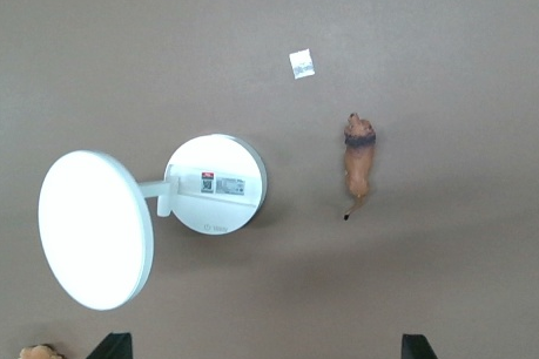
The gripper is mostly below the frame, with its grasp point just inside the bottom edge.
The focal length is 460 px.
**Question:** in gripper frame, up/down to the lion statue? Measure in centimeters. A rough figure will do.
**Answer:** up by 4

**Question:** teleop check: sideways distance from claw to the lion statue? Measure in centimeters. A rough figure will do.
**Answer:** right by 8

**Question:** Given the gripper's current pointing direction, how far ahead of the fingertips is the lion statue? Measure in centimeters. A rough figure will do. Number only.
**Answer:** 33

